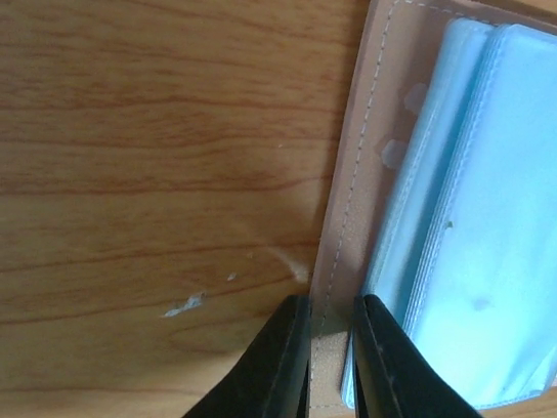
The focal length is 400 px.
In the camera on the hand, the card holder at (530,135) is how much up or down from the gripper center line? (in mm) up by 41 millimetres
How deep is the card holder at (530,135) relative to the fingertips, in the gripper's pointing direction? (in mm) 16 millimetres
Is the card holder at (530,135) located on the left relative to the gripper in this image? no
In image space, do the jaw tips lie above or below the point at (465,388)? above
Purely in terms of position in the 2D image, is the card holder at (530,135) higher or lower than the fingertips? higher
